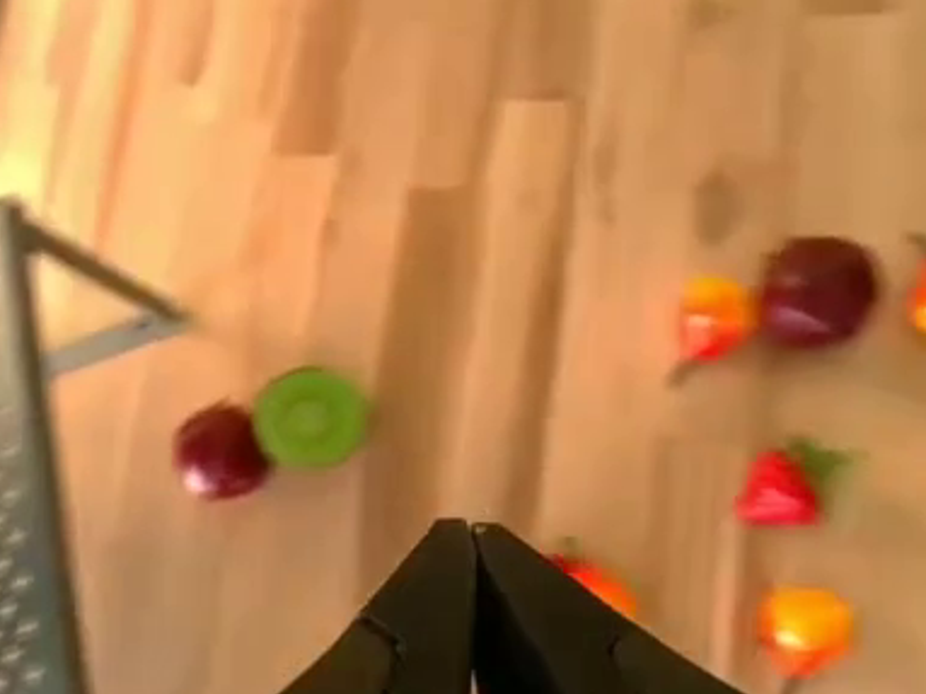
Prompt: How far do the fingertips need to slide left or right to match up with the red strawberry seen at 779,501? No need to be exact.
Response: Right by 6 in

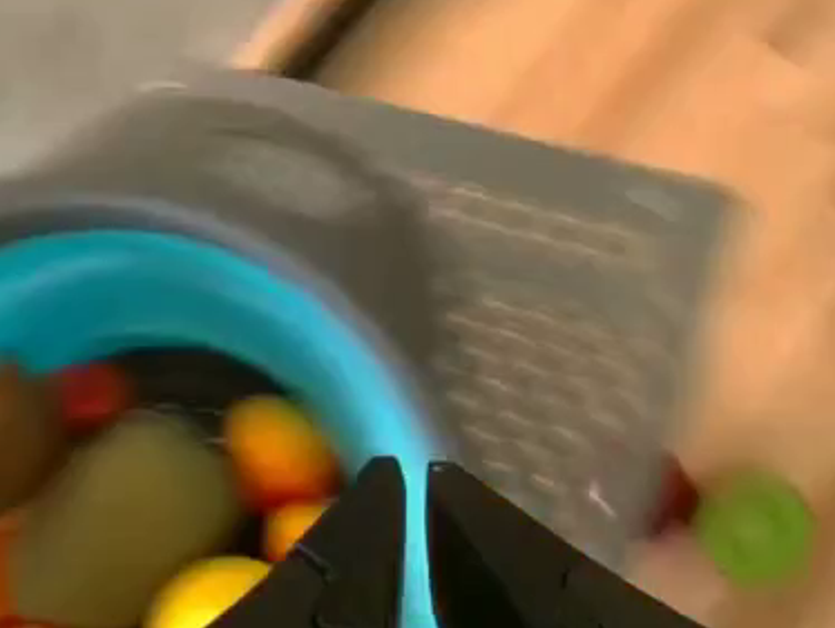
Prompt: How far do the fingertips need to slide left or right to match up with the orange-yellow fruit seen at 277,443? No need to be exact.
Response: Left by 1 in

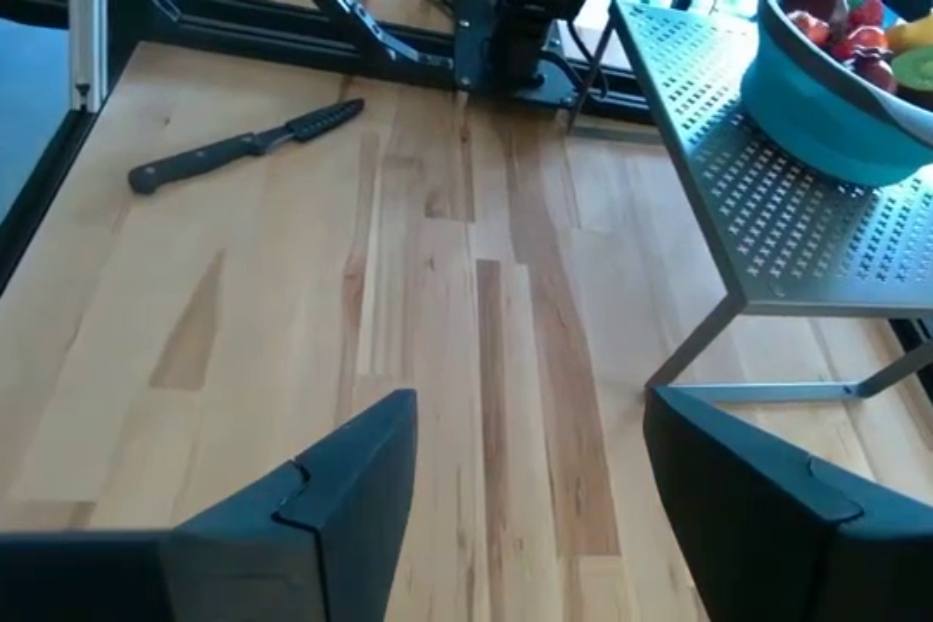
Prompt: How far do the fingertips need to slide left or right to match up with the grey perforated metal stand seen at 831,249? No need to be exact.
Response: Right by 8 in

